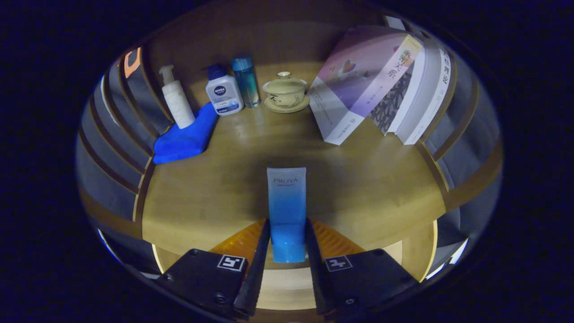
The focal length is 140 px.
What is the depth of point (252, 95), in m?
0.250
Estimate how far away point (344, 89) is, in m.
0.150
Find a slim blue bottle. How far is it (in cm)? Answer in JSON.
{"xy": [246, 80], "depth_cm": 21.7}
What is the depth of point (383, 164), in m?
0.169
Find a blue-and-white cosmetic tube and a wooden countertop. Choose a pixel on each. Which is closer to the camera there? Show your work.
Blue-and-white cosmetic tube: pixel (287, 202), depth ≈ 11.7 cm
Wooden countertop: pixel (381, 188), depth ≈ 14.9 cm
Comparison: 11.7 < 14.9
Closer: blue-and-white cosmetic tube
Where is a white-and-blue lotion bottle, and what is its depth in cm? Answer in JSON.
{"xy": [223, 92], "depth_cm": 21.0}
